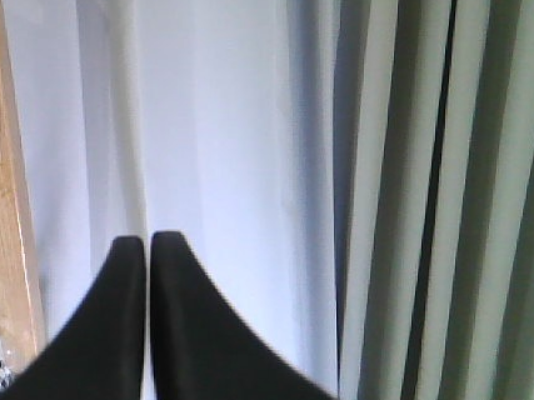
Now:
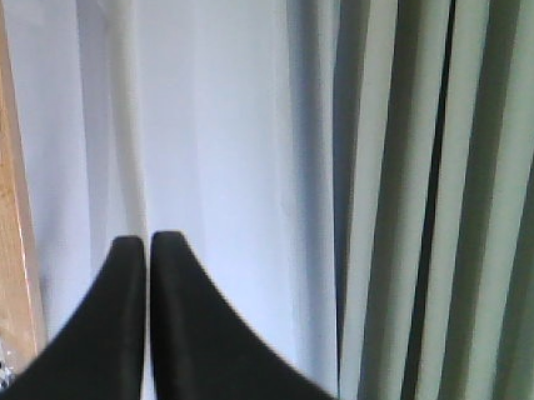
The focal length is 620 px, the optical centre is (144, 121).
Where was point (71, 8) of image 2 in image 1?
[71, 7]
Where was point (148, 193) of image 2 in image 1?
[148, 192]
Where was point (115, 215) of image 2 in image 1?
[115, 215]
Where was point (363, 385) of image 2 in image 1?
[363, 385]
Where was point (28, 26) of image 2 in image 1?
[28, 25]
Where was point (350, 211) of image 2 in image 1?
[351, 211]
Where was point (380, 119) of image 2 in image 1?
[381, 118]
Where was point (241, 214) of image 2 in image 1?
[242, 213]
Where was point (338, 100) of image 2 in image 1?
[338, 100]
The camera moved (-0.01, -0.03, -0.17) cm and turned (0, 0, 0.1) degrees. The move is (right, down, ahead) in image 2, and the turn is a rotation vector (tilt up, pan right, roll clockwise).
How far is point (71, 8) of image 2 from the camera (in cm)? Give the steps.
Match in image 1: (71, 7)
Lens distortion: small
With the camera's turn undone = (71, 7) rotated by (0, 0, -0.1) degrees = (71, 7)
Shift in y = 7 - 8 = -1 px, too small to triangulate
Depth by eye ≈ 90.5 cm
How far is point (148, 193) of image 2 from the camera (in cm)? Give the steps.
Match in image 1: (148, 192)
Lens distortion: small
With the camera's turn undone = (148, 192) rotated by (0, 0, -0.1) degrees = (148, 192)
Shift in y = 192 - 193 = -1 px, too small to triangulate
Depth by eye ≈ 88.5 cm
